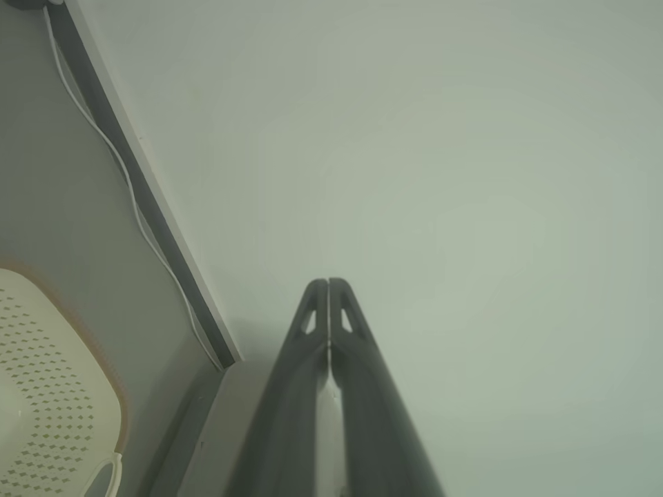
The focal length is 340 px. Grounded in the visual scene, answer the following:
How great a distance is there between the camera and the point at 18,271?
1.068ft

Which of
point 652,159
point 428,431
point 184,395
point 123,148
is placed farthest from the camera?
point 428,431

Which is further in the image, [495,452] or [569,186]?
[495,452]

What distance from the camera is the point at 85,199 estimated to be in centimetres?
59.8

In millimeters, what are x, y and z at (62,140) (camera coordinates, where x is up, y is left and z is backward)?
(184, 457, -567)

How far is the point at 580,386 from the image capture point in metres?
0.833

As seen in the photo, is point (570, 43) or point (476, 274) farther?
point (476, 274)

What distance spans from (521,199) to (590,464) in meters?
0.972

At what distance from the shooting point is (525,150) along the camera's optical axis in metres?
0.587

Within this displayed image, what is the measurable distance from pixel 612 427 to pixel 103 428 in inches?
47.82

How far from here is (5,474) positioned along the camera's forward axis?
381 mm

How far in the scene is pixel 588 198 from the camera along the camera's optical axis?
609 millimetres

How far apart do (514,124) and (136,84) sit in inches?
26.40

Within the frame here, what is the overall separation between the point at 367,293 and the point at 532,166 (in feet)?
1.373

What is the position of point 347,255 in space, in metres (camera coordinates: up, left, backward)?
(-0.014, -0.037, -0.744)

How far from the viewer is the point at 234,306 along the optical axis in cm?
86.6

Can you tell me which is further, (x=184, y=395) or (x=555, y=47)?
(x=184, y=395)

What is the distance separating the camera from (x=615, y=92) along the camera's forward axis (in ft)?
1.710

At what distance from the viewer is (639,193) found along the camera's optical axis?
59.0cm

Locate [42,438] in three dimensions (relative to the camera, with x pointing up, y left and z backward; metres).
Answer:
(-0.251, 0.382, -0.417)

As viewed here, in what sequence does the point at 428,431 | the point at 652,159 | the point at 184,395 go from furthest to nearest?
the point at 428,431 → the point at 184,395 → the point at 652,159

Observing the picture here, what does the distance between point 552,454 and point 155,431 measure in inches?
44.70

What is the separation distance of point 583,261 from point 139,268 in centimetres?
92.2
